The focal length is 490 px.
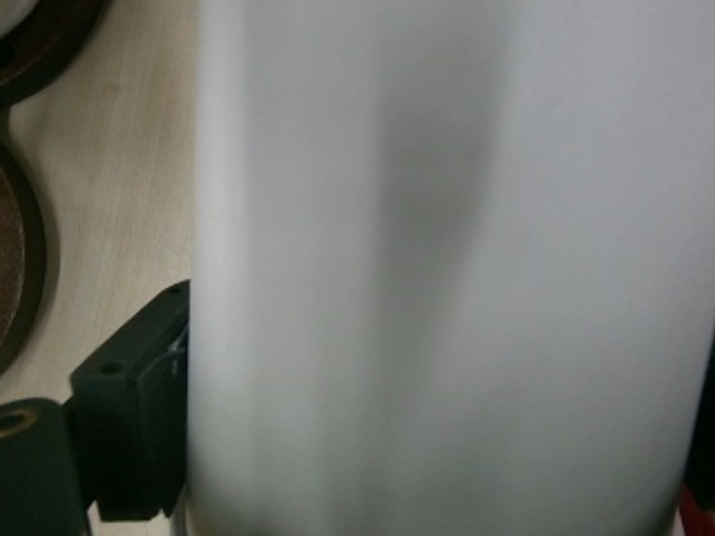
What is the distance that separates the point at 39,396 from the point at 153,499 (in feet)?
0.388

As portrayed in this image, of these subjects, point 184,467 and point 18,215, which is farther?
point 18,215

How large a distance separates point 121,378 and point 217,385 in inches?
0.48

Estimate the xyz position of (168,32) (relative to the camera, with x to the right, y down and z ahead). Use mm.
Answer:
(-63, -79, 164)

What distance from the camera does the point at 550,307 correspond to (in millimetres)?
53

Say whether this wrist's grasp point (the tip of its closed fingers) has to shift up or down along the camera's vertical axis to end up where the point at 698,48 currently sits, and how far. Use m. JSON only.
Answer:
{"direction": "up", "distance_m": 0.029}

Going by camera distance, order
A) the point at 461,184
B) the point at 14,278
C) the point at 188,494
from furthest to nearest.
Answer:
the point at 14,278, the point at 188,494, the point at 461,184

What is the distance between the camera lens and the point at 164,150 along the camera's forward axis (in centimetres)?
16.2

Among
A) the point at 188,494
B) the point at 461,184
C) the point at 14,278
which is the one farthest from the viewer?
the point at 14,278

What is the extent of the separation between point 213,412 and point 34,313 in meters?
0.128

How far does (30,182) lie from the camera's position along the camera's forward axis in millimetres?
161

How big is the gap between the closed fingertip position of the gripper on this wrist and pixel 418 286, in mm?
60

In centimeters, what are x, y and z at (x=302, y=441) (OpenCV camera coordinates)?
(-0.7, 2.1, 5.9)

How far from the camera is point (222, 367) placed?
0.201ft

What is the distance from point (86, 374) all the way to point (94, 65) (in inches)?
5.48

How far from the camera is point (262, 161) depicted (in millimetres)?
53

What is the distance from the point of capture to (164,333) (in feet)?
0.240

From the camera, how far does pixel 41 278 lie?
15.8 cm

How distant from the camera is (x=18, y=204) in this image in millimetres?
151

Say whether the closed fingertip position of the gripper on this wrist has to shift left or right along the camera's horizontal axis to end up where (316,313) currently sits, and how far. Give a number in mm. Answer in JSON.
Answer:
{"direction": "left", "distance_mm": 17}

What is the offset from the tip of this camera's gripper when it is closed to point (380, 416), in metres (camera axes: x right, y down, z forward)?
(-0.009, 0.010, -0.057)

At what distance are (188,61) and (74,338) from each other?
0.327 feet

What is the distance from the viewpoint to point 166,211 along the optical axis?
16.2cm

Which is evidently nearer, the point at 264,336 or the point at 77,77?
the point at 264,336

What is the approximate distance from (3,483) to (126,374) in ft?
0.054

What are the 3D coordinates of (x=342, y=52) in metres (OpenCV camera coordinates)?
(-0.001, -0.022, 0.049)

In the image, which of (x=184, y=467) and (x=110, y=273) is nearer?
(x=184, y=467)
